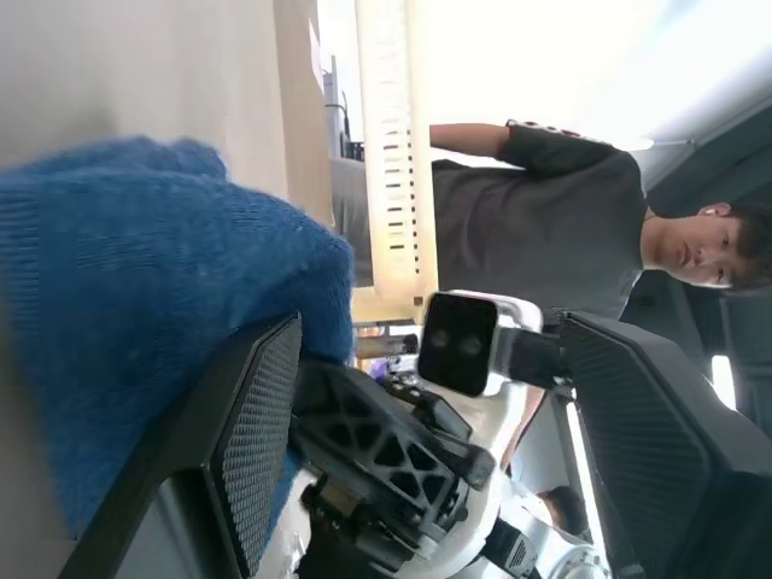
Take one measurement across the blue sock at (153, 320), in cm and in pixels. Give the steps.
Actual size ≈ 6.8 cm
Edges: (18, 358), (353, 264)
Apparent size = √((353 − 18)² + (358 − 264)²) = 348 px
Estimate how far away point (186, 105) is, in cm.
15.3
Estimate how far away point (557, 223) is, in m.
0.953
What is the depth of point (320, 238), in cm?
10.7
